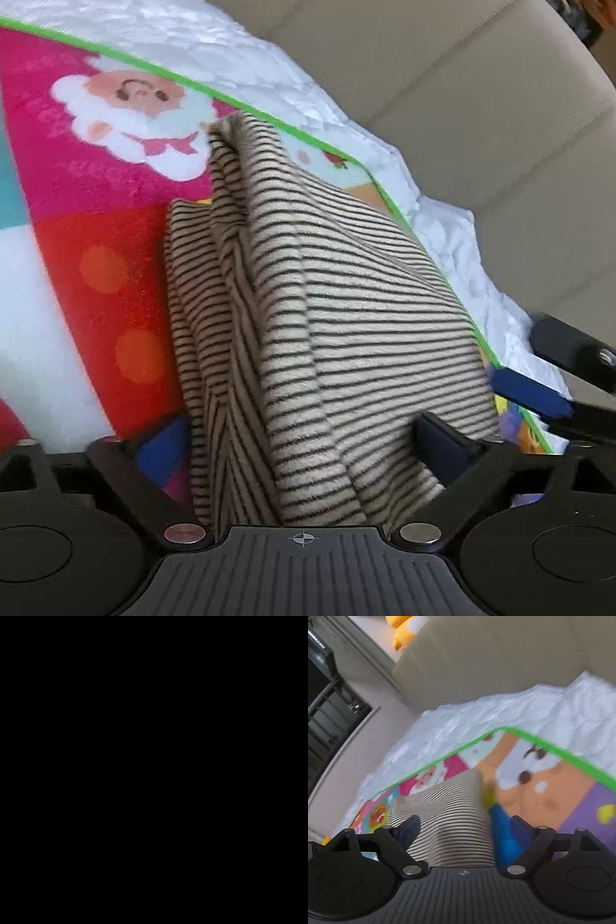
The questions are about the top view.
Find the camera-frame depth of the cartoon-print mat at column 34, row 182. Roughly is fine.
Roughly 15 centimeters
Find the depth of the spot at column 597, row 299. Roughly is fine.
Roughly 50 centimeters
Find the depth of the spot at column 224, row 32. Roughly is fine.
Roughly 39 centimeters
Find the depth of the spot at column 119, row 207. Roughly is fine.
Roughly 17 centimeters
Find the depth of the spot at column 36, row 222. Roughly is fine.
Roughly 14 centimeters
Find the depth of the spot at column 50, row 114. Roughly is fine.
Roughly 17 centimeters
